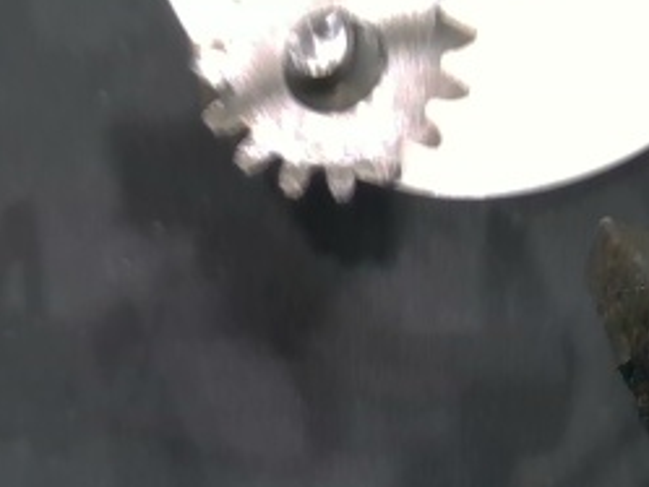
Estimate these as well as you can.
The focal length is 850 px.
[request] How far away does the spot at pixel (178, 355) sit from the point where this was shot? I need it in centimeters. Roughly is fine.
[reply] 19 centimeters
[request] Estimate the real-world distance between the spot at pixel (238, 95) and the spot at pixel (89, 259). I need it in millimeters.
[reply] 67 millimeters
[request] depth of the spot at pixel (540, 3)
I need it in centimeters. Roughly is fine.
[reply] 18 centimeters
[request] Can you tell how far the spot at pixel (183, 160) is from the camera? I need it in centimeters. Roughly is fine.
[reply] 18 centimeters
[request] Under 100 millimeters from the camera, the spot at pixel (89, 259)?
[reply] no
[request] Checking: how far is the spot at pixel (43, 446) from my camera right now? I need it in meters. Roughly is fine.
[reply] 0.18 meters
